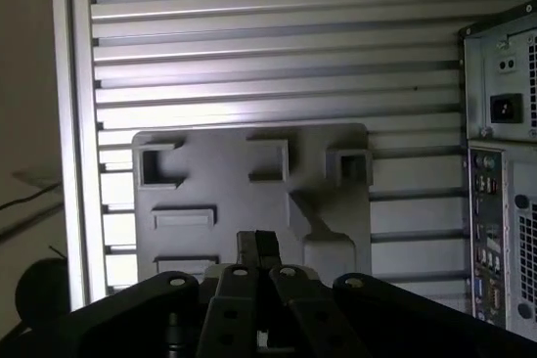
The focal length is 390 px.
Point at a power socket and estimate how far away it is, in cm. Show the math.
Position in the image: (503, 106)
Edges: (506, 94), (506, 122)
Apparent size = 122 - 94 = 28 px
Real size: about 2.3 cm
Depth = focal length * real size / apparent size = 390 * 2.3 / 28 = 32.0 cm
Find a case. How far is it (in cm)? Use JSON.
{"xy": [501, 182], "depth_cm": 30.2}
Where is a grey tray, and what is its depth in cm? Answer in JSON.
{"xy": [253, 171], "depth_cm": 35.4}
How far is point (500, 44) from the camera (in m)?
0.32
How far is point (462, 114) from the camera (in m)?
0.35
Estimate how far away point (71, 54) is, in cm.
36.7
